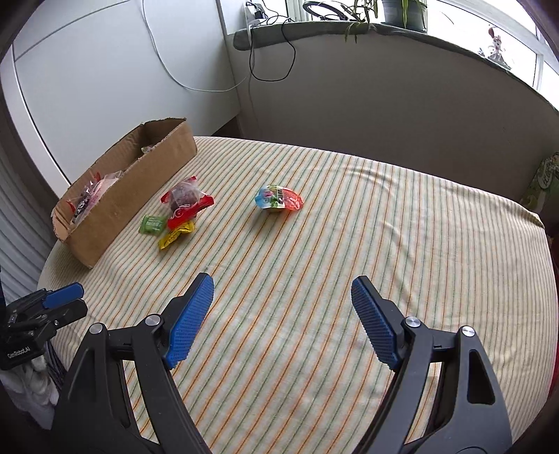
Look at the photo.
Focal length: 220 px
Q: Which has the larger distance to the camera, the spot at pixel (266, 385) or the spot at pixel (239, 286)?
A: The spot at pixel (239, 286)
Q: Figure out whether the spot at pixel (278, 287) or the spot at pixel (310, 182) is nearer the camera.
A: The spot at pixel (278, 287)
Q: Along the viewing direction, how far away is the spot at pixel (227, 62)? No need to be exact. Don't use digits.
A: Fifty-seven centimetres
